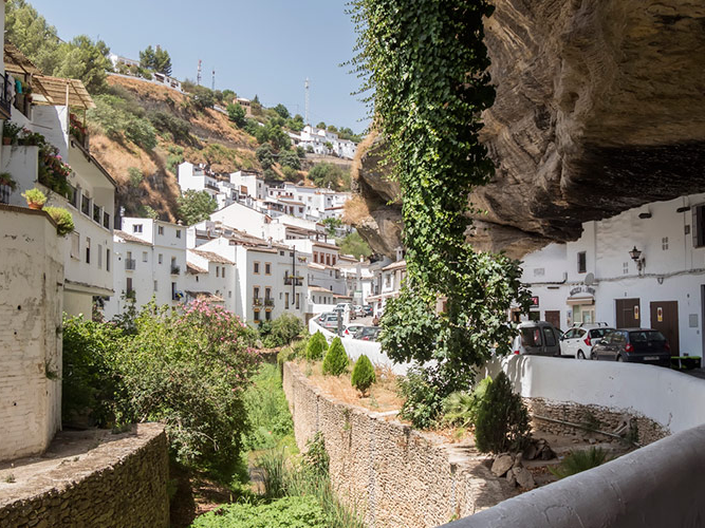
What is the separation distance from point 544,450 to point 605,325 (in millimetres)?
14727

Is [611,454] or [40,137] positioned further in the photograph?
[40,137]

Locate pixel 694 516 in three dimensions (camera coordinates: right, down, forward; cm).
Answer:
(189, 140, 361)

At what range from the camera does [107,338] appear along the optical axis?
55.8 ft

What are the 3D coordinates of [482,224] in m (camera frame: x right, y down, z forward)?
(5.22, -1.59, 26.56)

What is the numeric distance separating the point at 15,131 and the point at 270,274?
153 feet

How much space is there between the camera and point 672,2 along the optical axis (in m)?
7.05

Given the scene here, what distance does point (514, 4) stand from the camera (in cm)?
1127

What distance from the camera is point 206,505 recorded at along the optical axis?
17.3 metres

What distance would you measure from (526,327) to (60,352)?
42.2ft

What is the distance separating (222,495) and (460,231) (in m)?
10.5

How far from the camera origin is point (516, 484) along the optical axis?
8700 millimetres

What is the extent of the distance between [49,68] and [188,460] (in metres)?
73.0

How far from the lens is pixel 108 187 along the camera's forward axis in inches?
1213

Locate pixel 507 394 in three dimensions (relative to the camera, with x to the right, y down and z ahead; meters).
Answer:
(2.49, 2.09, 10.58)

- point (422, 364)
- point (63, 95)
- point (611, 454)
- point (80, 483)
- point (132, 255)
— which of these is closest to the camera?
point (611, 454)

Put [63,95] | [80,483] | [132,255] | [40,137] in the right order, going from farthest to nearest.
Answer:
1. [132,255]
2. [63,95]
3. [40,137]
4. [80,483]

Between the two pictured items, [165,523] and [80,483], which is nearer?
[80,483]

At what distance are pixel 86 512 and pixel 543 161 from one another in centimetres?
1358

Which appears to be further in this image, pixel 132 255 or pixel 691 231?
pixel 132 255

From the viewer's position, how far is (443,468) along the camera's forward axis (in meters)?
10.2

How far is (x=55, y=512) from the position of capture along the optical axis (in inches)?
387

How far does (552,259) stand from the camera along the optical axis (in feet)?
98.8
